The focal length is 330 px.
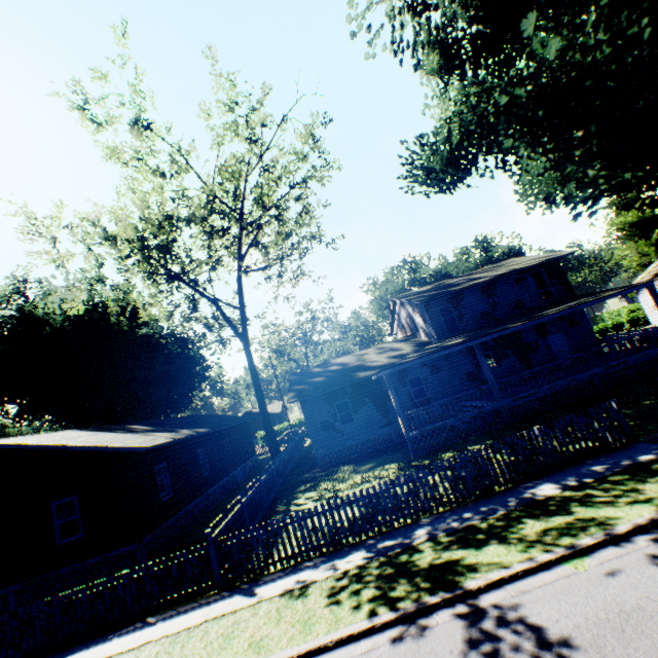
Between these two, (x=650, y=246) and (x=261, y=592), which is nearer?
(x=261, y=592)

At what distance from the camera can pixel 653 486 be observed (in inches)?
277

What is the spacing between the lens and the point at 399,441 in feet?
69.3

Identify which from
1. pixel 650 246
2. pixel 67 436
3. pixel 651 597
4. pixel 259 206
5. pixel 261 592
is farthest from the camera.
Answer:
pixel 650 246

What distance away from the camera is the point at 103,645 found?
8.09m

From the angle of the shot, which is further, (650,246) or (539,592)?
(650,246)

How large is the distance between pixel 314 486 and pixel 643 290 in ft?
118

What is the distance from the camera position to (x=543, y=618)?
16.0ft

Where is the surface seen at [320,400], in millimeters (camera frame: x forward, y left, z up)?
(21453, 570, -4659)

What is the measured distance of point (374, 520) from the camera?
1028cm

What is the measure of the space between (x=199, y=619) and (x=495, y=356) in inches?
810

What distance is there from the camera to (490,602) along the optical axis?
5516mm

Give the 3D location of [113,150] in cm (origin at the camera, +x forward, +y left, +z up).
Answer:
(2194, 1436, 1189)

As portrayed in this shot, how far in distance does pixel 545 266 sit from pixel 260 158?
22322 millimetres

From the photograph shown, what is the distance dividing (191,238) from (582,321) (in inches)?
1188

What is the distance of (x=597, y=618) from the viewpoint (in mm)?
4598

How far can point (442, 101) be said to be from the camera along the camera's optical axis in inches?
713

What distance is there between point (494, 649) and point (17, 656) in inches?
478

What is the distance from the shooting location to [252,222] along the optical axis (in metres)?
26.7

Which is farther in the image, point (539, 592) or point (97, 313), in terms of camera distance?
point (97, 313)

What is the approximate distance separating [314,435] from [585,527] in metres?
16.0

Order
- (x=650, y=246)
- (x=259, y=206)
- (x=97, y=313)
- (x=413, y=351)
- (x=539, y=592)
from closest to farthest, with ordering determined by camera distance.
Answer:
(x=539, y=592), (x=413, y=351), (x=259, y=206), (x=97, y=313), (x=650, y=246)

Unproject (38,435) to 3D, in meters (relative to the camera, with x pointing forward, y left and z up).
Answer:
(15.55, 13.72, -5.03)
